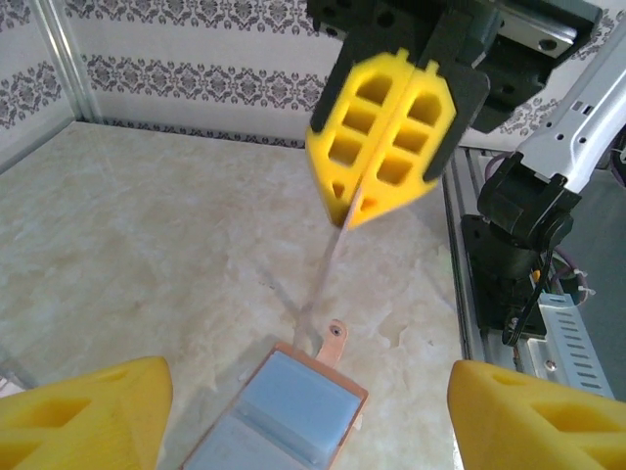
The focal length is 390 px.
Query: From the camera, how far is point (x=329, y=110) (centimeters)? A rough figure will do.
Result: About 14 cm.
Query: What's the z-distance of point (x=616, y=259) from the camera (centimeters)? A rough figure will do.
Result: 51 cm or so.
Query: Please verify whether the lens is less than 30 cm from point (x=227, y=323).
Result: no
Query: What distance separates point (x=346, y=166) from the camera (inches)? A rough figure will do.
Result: It's about 6 in away.
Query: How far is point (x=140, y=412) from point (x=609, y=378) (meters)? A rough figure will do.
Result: About 0.47 m, straight-line.
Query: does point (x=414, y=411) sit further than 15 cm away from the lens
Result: yes
